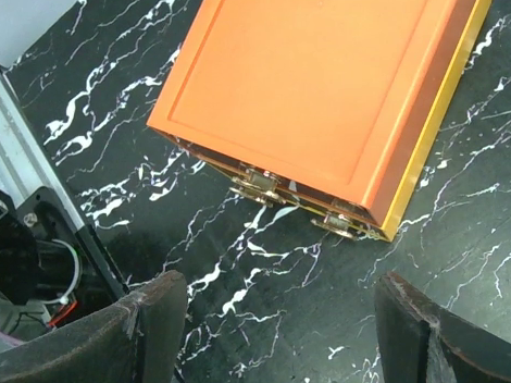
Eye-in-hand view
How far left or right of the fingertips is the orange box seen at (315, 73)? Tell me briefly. 19mm to the right, roughly.
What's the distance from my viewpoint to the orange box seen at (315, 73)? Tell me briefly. Around 290mm.
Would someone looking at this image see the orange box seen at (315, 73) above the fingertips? Yes.
